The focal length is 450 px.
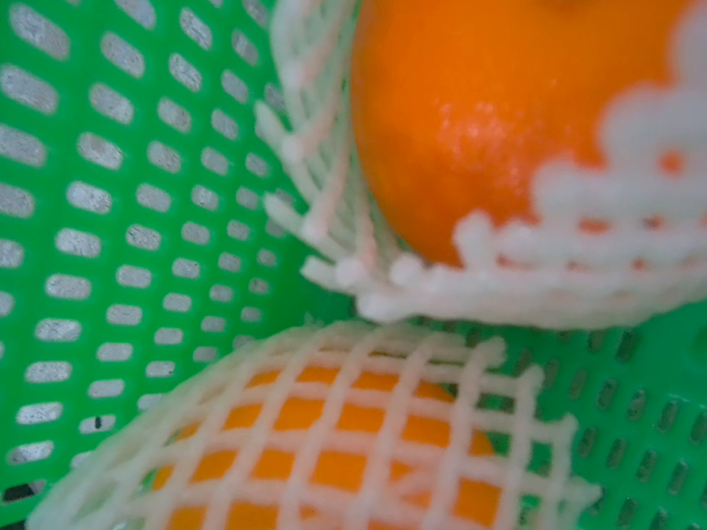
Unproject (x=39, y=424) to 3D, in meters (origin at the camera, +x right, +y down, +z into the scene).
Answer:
(-0.057, 0.027, 0.077)

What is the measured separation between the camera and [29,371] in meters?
0.074

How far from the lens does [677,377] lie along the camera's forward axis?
0.103 m

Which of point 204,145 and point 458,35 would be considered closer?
point 458,35

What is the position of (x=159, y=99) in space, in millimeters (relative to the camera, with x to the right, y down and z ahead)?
(-35, -27, 83)

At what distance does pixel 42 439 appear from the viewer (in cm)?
7.8

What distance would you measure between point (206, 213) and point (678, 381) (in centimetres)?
11.1

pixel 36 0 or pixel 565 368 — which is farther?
pixel 565 368

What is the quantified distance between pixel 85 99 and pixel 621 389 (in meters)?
0.121

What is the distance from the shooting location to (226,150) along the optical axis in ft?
0.325

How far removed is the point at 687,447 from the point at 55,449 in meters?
0.134

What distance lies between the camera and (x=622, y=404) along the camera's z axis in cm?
10.5

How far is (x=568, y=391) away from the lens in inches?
4.29

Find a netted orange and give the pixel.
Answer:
[321, 521]

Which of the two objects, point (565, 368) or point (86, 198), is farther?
point (565, 368)

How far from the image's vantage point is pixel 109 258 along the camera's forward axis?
8.2cm

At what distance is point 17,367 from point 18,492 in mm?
25

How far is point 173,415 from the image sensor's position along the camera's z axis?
8.8 cm
